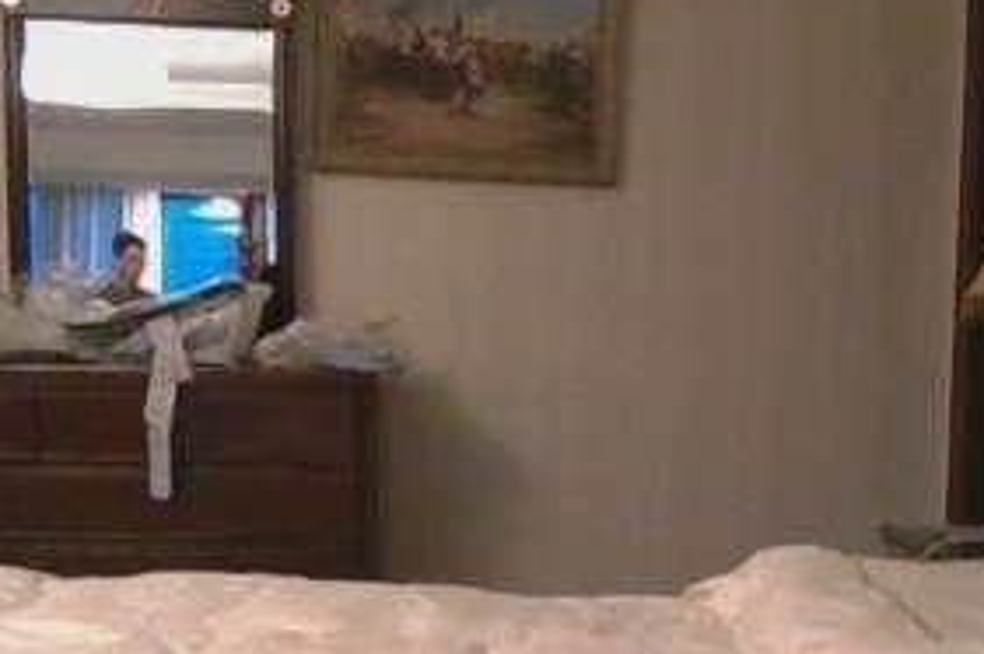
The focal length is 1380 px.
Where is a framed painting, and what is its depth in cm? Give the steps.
Position in the image: (467, 54)
Edge pixels: (317, 50), (622, 66)
Size in the image = √((622 − 317)² + (66 − 50)²) = 305 px
Real size ≈ 80.4 cm
Depth = focal length × real size ÷ size in the image = 1380 × 80.4 ÷ 305 = 363.8 cm
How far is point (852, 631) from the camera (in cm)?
130.0
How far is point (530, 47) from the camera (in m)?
3.67
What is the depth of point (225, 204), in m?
3.57
